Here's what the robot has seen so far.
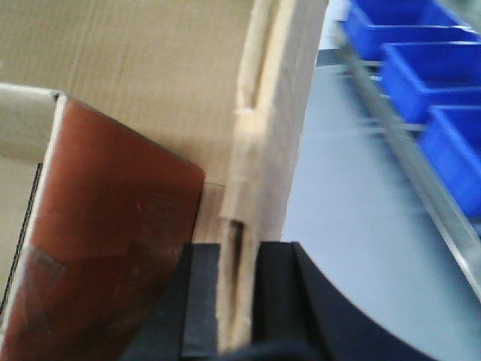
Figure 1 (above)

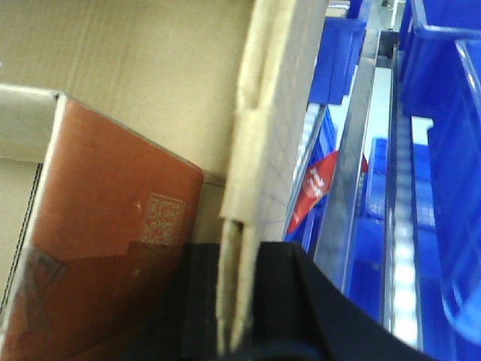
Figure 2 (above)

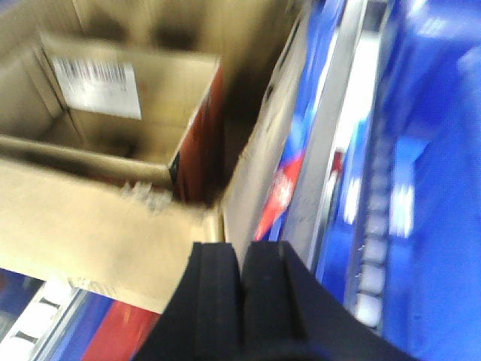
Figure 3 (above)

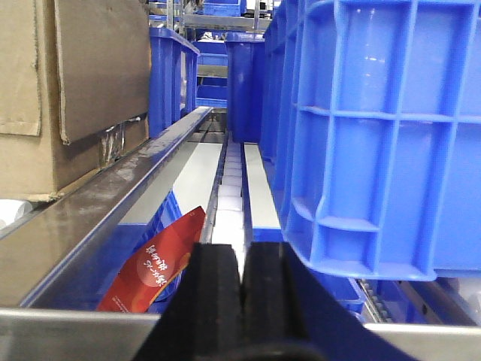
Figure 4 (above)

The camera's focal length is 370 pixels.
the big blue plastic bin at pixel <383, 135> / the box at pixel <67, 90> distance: 240 mm
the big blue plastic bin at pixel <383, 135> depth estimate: 185 mm
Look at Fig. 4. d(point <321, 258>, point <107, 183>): 189 mm
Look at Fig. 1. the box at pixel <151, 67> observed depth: 301 mm
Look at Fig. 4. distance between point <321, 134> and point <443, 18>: 75 mm
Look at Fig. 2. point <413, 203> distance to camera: 545 mm
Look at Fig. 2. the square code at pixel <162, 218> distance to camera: 155 mm
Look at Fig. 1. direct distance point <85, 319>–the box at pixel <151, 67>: 205 mm
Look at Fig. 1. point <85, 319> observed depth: 154 mm
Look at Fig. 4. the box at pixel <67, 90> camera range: 297 mm
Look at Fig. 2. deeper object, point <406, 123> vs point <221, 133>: Point <406, 123>
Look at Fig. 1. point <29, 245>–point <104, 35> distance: 236 mm
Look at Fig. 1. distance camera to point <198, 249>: 100 mm
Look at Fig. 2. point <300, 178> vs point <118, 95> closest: Point <118, 95>
